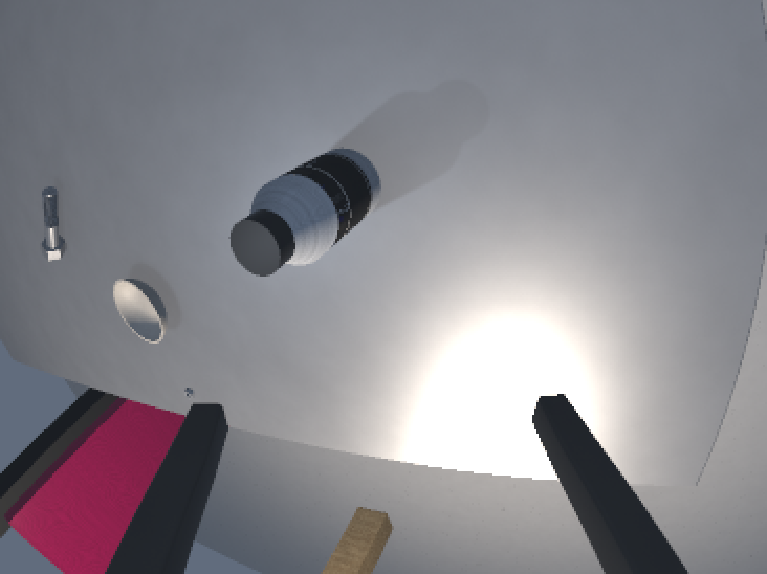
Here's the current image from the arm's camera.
- fingertip plane to the bottle at (x=307, y=212): 11 cm
- gripper-frame in-plane fingertip move to the bottle at (x=307, y=212): 3 cm left, then 3 cm up
- wrist-cam end effector alignment to pixel (x=531, y=233): 10 cm right, then 1 cm up
- sideways and up-down end effector shift to pixel (x=709, y=191): 18 cm right, then 6 cm up
- axial distance tip to the bowl at (x=141, y=311): 32 cm
- lateral gap from the fingertips to the bowl at (x=141, y=311): 26 cm left
